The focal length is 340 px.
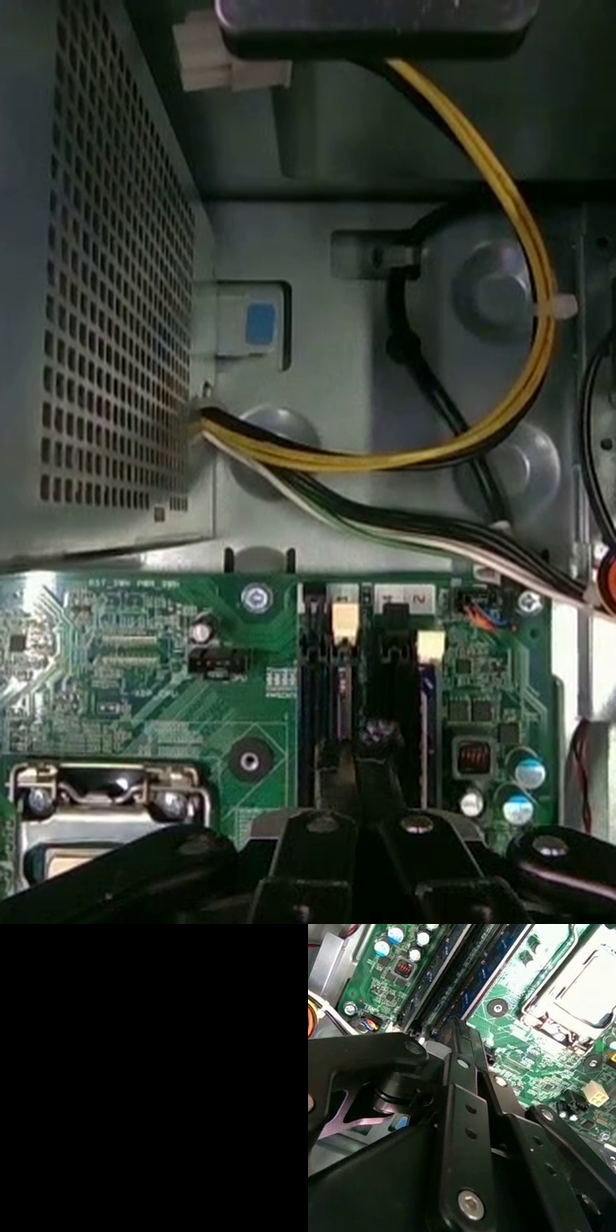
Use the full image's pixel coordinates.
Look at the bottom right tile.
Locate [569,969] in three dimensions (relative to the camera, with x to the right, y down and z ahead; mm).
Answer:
(57, -58, 180)

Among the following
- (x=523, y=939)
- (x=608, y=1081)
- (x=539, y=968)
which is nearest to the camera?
(x=523, y=939)

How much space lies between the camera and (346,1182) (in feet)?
0.206

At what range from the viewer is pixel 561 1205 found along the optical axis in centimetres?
7.6

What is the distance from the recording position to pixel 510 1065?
8.76 inches

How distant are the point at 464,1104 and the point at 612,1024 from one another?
0.147m

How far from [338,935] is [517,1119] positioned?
0.143 metres

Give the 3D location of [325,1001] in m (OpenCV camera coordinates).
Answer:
(-0.082, -0.046, 0.193)

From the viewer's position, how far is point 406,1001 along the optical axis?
0.597 ft

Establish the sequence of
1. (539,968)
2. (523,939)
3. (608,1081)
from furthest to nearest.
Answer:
(608,1081) > (539,968) > (523,939)

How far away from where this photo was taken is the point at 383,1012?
0.195 metres

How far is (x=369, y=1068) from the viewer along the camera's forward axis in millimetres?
98

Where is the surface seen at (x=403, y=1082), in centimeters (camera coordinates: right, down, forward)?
(-1.9, 0.1, 11.0)

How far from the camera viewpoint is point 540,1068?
225mm

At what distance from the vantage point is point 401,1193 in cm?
6.7

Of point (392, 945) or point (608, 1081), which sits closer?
point (392, 945)

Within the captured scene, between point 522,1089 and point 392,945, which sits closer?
point 392,945

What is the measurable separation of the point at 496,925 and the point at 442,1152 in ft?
0.424

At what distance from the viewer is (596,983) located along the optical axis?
0.185 m

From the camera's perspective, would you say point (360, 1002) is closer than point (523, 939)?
No

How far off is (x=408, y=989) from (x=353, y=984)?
0.101 feet

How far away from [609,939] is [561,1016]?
4.6cm

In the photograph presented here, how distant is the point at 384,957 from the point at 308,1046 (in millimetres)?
102
